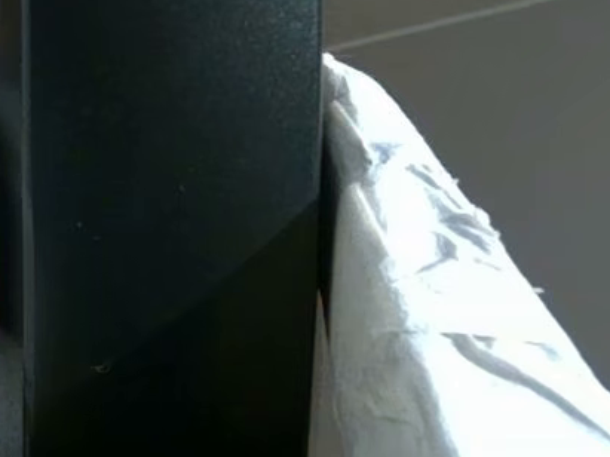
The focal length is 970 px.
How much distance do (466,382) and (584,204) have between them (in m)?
0.95

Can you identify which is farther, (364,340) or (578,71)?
(578,71)

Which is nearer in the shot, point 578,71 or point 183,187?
point 183,187

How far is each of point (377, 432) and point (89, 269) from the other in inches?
1.42

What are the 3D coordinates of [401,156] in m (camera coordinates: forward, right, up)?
(0.117, 0.010, 0.008)

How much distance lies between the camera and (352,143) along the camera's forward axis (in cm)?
11.9

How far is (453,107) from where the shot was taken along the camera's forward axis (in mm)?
1095

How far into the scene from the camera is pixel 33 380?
0.366 feet

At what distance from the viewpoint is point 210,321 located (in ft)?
0.38

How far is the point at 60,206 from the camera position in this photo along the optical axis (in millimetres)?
109

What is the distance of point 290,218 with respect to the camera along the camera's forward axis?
11.8cm

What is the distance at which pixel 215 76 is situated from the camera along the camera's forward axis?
113 millimetres

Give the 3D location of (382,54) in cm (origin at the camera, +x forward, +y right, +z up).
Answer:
(115.0, 8.4, 20.0)

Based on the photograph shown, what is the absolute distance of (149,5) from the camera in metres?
0.11

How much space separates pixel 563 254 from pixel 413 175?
922 mm

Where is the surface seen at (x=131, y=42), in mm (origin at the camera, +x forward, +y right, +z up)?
(110, -20, 21)

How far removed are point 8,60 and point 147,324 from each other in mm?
35

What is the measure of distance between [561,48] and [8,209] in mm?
1016

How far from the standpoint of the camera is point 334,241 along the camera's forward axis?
0.12 m

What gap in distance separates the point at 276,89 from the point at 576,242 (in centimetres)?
92.6

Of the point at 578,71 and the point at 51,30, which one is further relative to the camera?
the point at 578,71
